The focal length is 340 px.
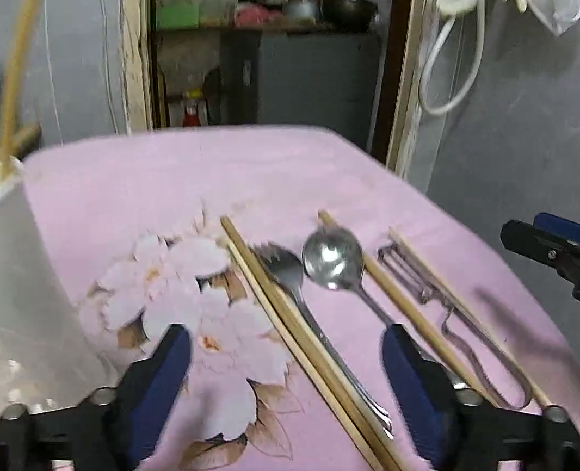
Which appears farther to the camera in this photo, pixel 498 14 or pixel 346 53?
pixel 346 53

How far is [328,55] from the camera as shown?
1041mm

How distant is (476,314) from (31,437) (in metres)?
0.244

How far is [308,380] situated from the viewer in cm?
16.8

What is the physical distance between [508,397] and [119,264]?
279 millimetres

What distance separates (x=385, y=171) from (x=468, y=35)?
26.12 inches

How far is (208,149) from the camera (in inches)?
15.15

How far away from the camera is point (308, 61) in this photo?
102.6cm

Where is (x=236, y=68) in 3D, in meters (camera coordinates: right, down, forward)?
(-0.200, -0.643, 1.159)

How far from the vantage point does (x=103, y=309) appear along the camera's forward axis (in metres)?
0.190

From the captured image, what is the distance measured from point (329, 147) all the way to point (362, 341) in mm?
299

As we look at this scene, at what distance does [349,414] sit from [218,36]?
199.8cm

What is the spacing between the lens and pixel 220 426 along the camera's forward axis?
138mm

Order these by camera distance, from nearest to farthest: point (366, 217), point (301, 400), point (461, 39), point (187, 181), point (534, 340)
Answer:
point (301, 400) < point (534, 340) < point (366, 217) < point (187, 181) < point (461, 39)

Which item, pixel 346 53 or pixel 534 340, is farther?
pixel 346 53

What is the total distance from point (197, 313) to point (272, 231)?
4.02 inches

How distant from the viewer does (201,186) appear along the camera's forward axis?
0.318 metres

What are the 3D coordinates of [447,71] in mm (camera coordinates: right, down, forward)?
(442, -461, 781)

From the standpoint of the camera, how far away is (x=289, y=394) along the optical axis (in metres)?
0.161

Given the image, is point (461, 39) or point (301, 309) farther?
point (461, 39)

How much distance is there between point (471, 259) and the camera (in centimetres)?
24.9

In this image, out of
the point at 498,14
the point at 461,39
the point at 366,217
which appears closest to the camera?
the point at 366,217

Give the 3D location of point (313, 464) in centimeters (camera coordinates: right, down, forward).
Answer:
(1.2, 10.6, 12.8)
